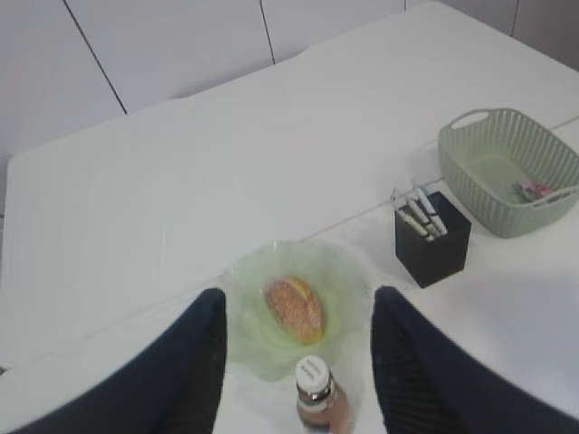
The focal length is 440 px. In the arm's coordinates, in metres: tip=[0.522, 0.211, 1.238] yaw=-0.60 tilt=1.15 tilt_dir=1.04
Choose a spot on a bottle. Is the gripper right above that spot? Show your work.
Bottle: at (322, 401)
Going straight down, the gripper lands: below the image
Offset right in the image ≈ -0.022 m
Offset up in the image ≈ 0.107 m
Image right, in the arm's axes = (cos(yaw), sin(yaw)) = (cos(-0.60), sin(-0.60)) = (0.825, -0.565)
Image up, in the arm's axes = (-sin(yaw), cos(yaw)) = (0.565, 0.825)
Move = offset right × image right + offset up × image up = -0.022 × (0.825, -0.565) + 0.107 × (0.565, 0.825) = (0.042, 0.101) m
New position = tip + move = (0.522, 0.211) + (0.042, 0.101) = (0.564, 0.312) m
Length of the move = √(0.042² + 0.101²) = 0.109 m
Lined up (within 0.02 m)? 0.109 ≥ 0.02, so no
